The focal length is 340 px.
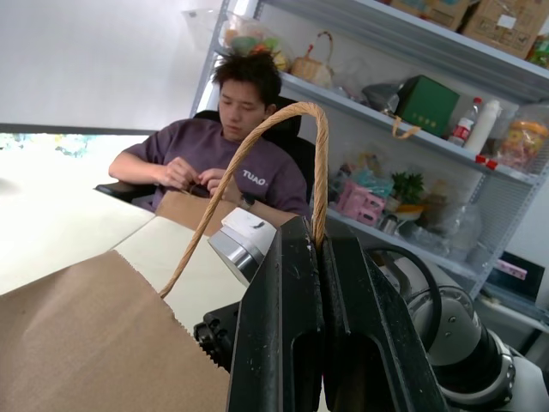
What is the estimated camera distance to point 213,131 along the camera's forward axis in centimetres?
98.1

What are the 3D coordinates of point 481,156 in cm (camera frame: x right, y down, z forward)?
(78.2, -18.4, 127.2)

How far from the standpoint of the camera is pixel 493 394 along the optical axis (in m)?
0.266

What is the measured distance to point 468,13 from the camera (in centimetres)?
122.8

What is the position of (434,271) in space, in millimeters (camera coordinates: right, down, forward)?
(122, 51, 258)

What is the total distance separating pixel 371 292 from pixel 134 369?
0.336 ft

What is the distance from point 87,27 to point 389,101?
3.434ft

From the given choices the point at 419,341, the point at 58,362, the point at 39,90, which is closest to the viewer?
the point at 419,341

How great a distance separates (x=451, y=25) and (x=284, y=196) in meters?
0.887

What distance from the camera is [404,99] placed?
1.308 metres

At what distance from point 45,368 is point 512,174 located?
151.2cm

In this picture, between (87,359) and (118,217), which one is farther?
(118,217)

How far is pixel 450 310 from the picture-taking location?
25.2 cm

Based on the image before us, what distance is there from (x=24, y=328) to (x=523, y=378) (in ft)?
1.149

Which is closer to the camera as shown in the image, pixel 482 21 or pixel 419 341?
pixel 419 341

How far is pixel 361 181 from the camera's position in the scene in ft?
4.744

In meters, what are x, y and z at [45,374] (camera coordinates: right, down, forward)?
(-0.085, 0.063, 0.124)

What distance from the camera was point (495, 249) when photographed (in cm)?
136.1

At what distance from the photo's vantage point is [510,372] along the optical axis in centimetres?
27.2

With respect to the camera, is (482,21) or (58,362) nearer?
(58,362)

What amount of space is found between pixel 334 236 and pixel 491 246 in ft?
5.190

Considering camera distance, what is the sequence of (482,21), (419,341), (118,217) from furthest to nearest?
(482,21)
(118,217)
(419,341)

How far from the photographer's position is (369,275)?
68 mm
